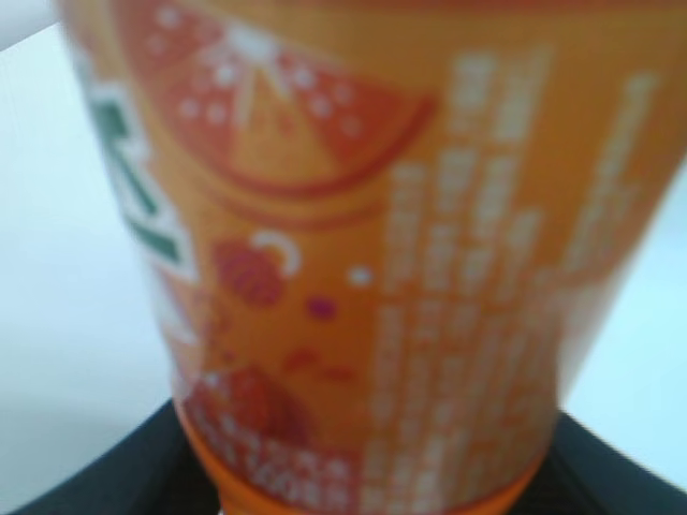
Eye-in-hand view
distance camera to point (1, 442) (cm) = 17
